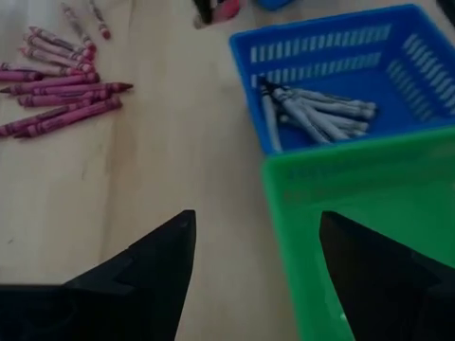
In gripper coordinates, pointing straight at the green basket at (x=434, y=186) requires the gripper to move down.
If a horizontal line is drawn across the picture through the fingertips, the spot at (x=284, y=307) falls below it.
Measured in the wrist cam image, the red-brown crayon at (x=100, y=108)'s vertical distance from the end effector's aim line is 1.8 cm up.
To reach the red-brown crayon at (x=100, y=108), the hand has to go left.
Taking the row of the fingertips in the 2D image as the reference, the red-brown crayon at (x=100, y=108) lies above it.
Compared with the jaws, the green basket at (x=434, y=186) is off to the right.
